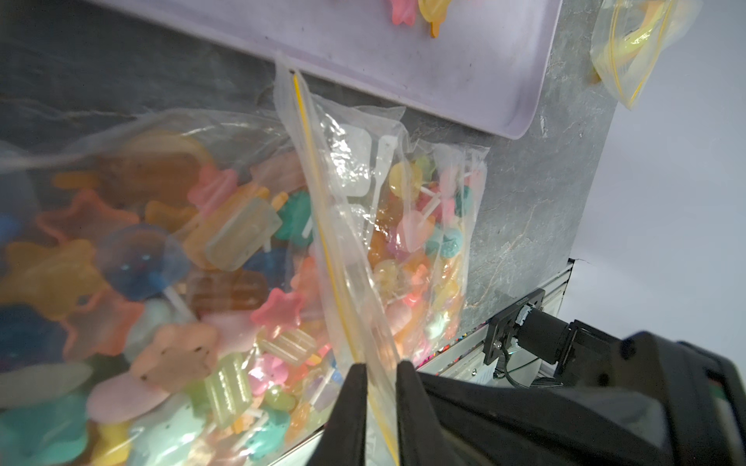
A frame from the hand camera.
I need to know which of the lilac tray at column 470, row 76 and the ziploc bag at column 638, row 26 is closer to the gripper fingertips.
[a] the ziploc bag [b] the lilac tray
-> [b] the lilac tray
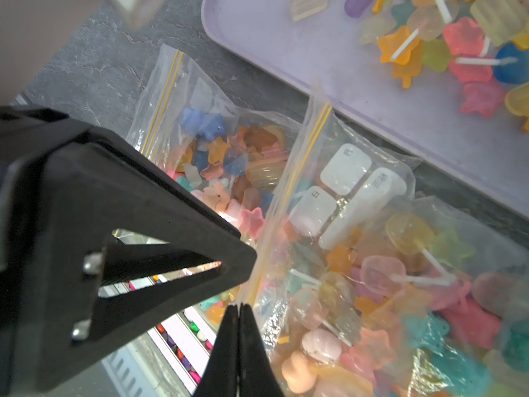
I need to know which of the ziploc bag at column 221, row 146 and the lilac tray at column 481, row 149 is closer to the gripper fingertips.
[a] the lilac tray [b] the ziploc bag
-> [b] the ziploc bag
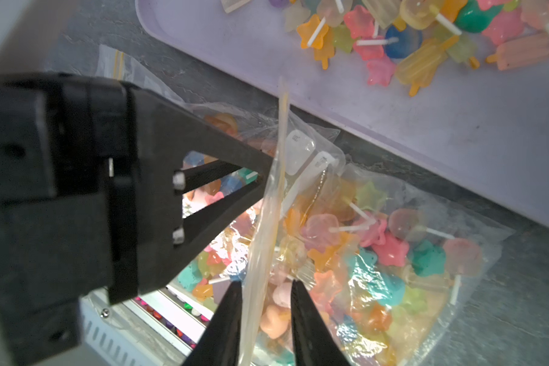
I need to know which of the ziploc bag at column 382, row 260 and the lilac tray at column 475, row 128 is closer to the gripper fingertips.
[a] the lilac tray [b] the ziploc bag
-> [b] the ziploc bag
